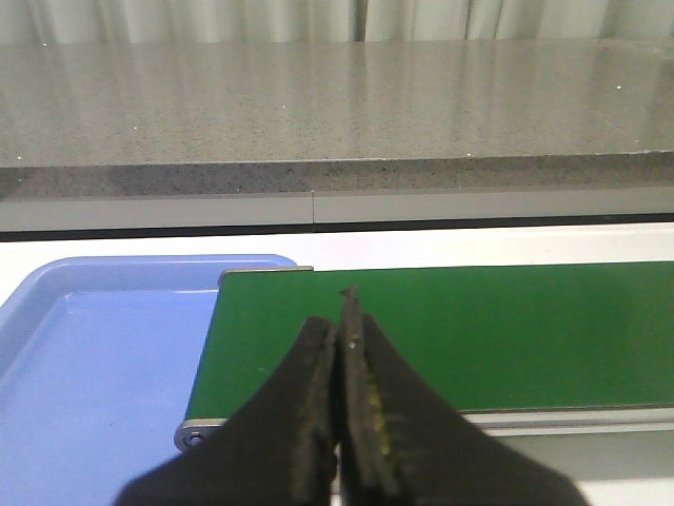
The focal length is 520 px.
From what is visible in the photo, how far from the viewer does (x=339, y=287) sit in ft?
1.39

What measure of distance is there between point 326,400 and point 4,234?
25.69 inches

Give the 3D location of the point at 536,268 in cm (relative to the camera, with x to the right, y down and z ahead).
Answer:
(16.8, 3.3, 43.8)

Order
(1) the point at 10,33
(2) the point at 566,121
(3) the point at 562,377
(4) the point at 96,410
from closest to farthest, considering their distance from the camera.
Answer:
1. (3) the point at 562,377
2. (4) the point at 96,410
3. (2) the point at 566,121
4. (1) the point at 10,33

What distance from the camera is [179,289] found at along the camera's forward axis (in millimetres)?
520

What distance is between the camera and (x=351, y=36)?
3.575 feet

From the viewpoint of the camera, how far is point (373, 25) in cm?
107.8

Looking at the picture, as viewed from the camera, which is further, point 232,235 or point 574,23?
point 574,23

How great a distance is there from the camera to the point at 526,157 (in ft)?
1.88

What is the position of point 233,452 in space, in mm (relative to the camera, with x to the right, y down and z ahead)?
(-13, 28, 66)

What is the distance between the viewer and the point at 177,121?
0.68m

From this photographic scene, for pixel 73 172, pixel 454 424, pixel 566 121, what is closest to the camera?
pixel 454 424

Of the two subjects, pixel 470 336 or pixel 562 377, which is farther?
pixel 470 336

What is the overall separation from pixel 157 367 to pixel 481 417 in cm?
26.7

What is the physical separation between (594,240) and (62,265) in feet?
1.86

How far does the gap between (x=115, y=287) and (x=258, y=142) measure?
228mm

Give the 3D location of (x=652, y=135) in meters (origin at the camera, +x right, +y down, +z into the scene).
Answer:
(0.368, -0.110, 0.610)

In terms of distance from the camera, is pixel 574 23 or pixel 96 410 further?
pixel 574 23

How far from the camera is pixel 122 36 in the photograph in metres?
1.08

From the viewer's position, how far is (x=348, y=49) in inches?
41.57

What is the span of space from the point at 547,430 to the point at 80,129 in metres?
0.62

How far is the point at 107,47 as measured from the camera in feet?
3.49

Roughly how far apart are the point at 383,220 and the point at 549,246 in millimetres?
188
